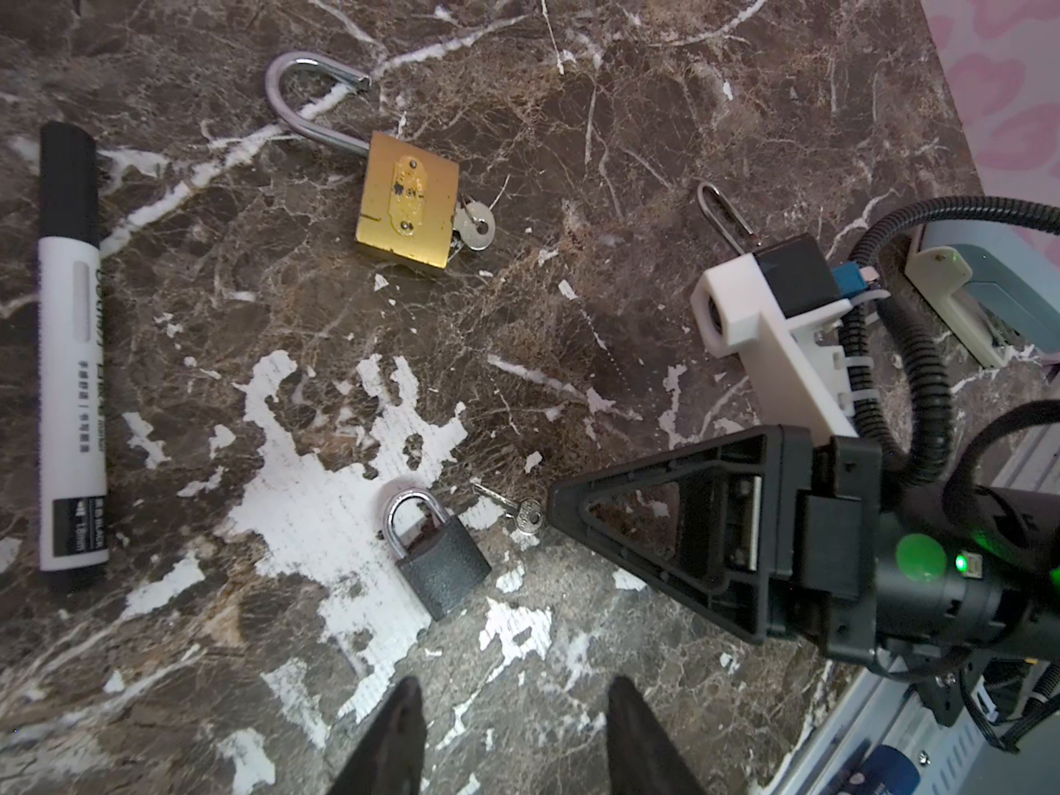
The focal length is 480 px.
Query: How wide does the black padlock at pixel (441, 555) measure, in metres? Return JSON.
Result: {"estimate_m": 0.031}
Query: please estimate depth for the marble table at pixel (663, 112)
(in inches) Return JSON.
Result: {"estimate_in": 11.4}
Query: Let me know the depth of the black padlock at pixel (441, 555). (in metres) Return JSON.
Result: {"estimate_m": 0.202}
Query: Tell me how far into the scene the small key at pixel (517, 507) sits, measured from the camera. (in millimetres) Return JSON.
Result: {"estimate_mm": 231}
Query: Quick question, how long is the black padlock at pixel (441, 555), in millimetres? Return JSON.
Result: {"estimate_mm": 51}
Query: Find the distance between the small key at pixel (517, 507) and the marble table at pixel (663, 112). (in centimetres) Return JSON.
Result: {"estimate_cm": 23.9}
